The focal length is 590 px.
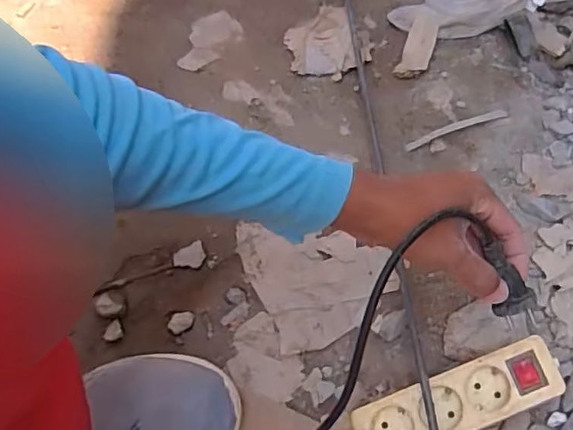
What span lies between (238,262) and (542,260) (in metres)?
0.318

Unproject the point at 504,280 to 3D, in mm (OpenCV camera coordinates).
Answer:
(168, 51, 435)

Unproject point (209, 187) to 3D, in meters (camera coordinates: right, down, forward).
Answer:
(-0.047, -0.018, 0.390)

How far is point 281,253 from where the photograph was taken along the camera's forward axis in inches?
24.50

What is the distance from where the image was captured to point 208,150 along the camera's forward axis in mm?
386

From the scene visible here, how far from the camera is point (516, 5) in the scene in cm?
70.9

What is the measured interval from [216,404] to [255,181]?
22.1 cm

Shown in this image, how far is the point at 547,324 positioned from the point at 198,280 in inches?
14.02

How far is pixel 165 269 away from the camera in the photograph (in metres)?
0.641

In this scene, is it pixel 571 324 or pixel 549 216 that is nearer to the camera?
pixel 571 324

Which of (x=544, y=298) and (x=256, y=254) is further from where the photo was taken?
(x=256, y=254)

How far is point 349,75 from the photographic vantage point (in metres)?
0.719

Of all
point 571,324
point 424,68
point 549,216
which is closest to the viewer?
point 571,324

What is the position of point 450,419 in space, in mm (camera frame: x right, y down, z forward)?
(143, 179, 502)

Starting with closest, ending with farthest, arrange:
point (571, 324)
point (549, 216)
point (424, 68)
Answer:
point (571, 324)
point (549, 216)
point (424, 68)

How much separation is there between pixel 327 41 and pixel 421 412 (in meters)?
0.462

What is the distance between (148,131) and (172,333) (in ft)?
0.917

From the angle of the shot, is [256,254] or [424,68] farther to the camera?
[424,68]

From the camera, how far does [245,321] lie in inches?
23.56

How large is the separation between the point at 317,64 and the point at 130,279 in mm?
330

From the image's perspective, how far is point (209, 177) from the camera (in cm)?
38.9

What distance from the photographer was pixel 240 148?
0.392m

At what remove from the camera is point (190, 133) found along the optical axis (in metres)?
0.384
